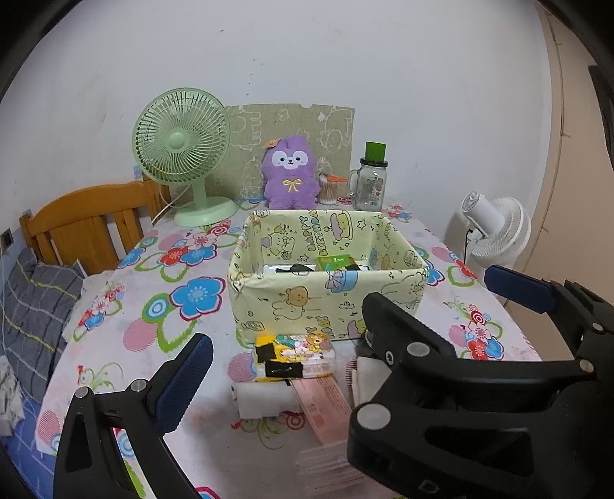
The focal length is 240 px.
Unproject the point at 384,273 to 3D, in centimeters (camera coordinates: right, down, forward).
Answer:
(6.8, 0.5, 20.7)

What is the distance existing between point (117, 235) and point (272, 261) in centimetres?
70.3

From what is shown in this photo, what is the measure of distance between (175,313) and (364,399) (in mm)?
258

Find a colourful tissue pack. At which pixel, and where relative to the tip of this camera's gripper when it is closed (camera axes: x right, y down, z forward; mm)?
(295, 355), offset (-12, 43, 69)

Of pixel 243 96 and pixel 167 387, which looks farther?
pixel 243 96

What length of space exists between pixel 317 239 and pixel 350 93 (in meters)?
0.505

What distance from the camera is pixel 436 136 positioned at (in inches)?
24.28

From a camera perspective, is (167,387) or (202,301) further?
(202,301)

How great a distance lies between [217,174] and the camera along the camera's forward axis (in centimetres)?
61.7

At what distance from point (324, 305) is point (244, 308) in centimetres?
7.4

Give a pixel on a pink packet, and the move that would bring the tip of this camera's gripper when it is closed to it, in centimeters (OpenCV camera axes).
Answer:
[322,407], offset (1.1, 8.7, 5.0)

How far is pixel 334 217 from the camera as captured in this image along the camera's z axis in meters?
0.328

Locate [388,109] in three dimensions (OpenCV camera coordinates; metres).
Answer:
(0.239, -0.476, 0.564)

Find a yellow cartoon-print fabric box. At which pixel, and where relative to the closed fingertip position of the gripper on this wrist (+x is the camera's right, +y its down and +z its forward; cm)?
[325, 304], offset (1.6, -0.1, 8.6)

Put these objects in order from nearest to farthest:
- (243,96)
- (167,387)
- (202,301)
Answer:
(167,387) → (202,301) → (243,96)

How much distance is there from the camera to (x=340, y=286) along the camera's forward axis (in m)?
0.206

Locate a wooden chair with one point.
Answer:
(88,223)

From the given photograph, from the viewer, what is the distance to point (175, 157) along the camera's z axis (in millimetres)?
376

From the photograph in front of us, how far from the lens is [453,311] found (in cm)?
29.9

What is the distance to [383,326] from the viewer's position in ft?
0.279

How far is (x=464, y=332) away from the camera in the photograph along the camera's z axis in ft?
0.862
